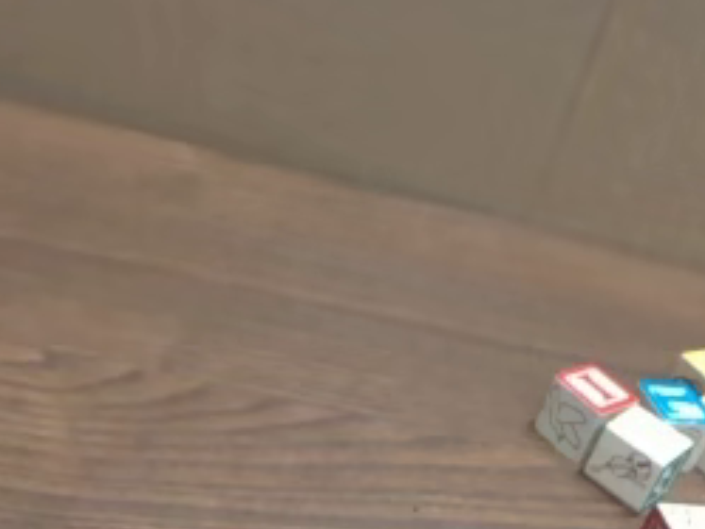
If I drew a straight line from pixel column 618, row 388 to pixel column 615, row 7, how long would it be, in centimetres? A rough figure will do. 27 cm
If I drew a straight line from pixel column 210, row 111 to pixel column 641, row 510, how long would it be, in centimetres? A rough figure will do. 37 cm
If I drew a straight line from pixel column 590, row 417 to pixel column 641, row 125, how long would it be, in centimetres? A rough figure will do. 28 cm
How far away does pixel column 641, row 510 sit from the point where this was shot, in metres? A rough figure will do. 0.38 m
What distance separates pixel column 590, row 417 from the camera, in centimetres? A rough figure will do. 39 cm
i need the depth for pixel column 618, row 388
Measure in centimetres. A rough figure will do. 41 cm
